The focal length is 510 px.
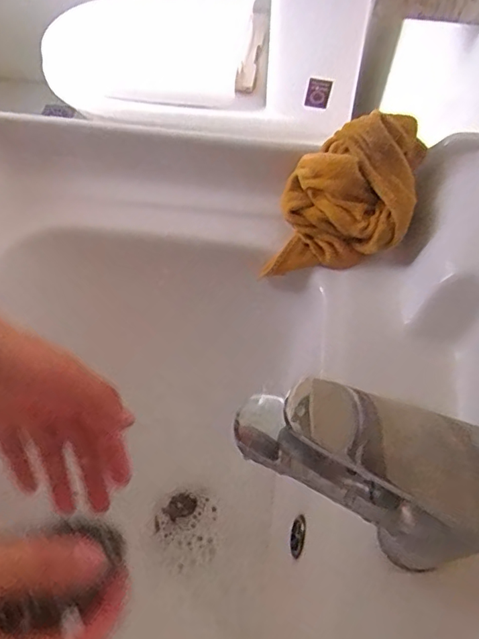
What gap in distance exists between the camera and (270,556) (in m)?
0.385

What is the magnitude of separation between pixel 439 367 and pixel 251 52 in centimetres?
96.6

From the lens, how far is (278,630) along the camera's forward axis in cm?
34.6

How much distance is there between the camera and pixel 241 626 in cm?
35.9

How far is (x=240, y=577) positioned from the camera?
0.385m

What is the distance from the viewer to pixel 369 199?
38.8 cm

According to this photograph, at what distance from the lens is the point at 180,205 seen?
45.8cm

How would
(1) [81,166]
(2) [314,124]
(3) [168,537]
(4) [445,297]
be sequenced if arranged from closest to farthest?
(4) [445,297]
(3) [168,537]
(1) [81,166]
(2) [314,124]

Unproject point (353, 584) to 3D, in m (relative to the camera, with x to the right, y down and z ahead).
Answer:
(0.076, 0.176, 0.337)

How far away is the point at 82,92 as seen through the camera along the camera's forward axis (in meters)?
1.523

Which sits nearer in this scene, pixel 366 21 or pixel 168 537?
pixel 168 537

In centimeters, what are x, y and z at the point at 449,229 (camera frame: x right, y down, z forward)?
(16.5, -7.0, 40.0)

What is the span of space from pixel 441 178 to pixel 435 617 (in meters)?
0.313

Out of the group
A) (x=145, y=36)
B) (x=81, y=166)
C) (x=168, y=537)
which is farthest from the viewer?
(x=145, y=36)

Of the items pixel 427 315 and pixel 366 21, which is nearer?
pixel 427 315

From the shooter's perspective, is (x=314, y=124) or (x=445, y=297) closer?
(x=445, y=297)

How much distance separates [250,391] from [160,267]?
139 millimetres

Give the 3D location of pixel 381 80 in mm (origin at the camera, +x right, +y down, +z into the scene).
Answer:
(278, -469, 997)

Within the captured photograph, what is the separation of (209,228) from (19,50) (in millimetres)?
1526

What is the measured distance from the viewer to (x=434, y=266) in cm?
38.5

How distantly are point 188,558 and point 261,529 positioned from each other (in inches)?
2.46

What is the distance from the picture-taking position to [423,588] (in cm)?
30.5

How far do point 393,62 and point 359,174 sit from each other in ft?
2.195
